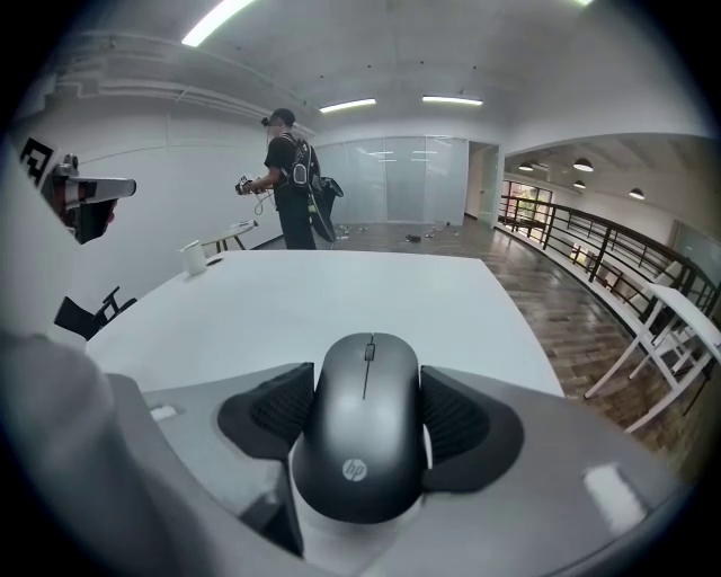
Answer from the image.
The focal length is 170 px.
the spot at pixel x=355, y=320 camera depth (centimeters)	19
the spot at pixel x=323, y=247 depth value (centimeters)	279
distance between the spot at pixel x=355, y=320 and the spot at pixel x=346, y=139 (centimeters)	487
the spot at pixel x=346, y=139 z distance from camera (centimeters)	339
depth of the spot at pixel x=251, y=294 (centimeters)	24
the spot at pixel x=344, y=264 range from camera (centimeters)	32
